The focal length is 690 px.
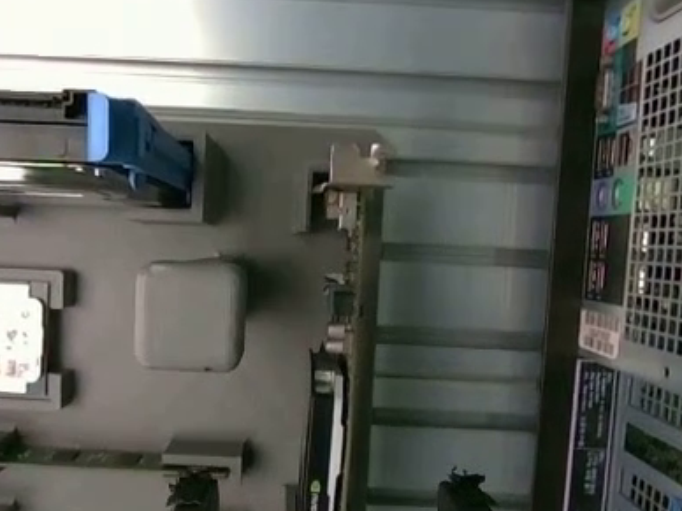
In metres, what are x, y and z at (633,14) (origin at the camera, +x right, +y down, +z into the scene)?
(0.117, -0.096, 0.290)

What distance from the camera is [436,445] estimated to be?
338 millimetres

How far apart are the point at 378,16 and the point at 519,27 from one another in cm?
6.5

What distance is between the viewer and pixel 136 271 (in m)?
0.32

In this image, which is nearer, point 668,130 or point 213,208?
point 668,130

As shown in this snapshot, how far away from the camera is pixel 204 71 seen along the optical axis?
1.069ft

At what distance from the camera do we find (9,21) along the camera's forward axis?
320 millimetres

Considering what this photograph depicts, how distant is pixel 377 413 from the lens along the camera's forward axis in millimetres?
336

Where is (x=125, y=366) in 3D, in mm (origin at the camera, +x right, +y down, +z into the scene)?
(-103, 53, 321)

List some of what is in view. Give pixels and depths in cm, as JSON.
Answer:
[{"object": "gpu", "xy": [329, 422], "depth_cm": 25.3}]

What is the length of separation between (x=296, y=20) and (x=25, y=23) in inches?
5.04

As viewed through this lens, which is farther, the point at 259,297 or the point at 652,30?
the point at 259,297

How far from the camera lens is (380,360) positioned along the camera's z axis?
0.34m

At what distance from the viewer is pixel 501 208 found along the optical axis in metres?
0.34

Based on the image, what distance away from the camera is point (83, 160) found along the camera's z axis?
172mm

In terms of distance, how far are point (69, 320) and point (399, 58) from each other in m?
0.20

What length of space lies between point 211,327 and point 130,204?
0.376 feet

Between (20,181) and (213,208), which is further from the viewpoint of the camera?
(213,208)
